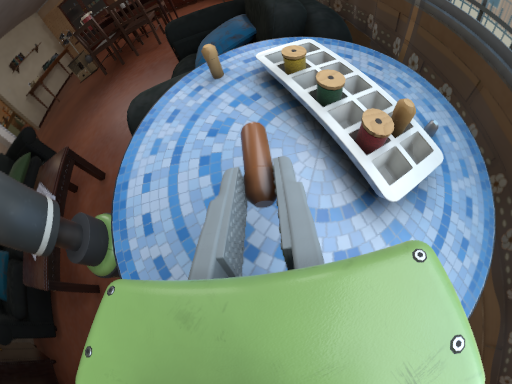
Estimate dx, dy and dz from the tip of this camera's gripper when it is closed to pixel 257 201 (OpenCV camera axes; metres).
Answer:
(-0.002, 0.025, -0.024)

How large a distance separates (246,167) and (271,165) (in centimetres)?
1.6

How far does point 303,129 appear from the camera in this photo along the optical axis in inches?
8.85

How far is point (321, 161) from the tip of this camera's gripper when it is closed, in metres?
0.091

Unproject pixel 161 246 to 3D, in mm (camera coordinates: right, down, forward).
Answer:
(-104, 60, 200)

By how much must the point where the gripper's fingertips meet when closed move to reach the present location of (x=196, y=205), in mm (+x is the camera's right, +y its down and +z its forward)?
(-67, 33, 66)

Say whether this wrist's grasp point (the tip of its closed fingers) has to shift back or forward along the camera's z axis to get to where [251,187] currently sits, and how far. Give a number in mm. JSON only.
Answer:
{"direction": "back", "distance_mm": 24}

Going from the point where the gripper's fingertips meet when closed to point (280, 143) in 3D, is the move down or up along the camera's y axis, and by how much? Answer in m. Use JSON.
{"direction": "up", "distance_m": 0.036}

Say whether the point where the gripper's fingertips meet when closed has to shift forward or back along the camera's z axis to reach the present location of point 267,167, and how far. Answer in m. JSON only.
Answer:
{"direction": "back", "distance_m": 0.020}

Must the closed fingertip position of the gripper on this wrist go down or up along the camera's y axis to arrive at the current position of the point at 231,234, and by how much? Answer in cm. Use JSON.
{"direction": "down", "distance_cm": 3.7}

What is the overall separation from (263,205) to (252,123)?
0.061 m

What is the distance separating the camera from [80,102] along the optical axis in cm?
199.4

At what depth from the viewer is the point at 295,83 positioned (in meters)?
0.214

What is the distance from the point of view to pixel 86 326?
825 mm

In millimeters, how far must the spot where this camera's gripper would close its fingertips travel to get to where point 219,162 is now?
94

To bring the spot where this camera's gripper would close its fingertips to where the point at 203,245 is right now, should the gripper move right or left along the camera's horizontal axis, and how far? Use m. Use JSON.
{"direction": "left", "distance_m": 0.024}

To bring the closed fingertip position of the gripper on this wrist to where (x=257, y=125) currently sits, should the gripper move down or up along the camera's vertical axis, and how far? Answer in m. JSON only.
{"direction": "up", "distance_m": 0.029}

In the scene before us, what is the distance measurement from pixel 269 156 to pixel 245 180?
0.023m

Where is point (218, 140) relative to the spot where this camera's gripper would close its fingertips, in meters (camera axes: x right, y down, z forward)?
(-0.049, -0.044, 0.094)

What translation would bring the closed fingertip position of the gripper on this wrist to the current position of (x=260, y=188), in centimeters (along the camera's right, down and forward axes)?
(0.0, 1.7, -2.7)
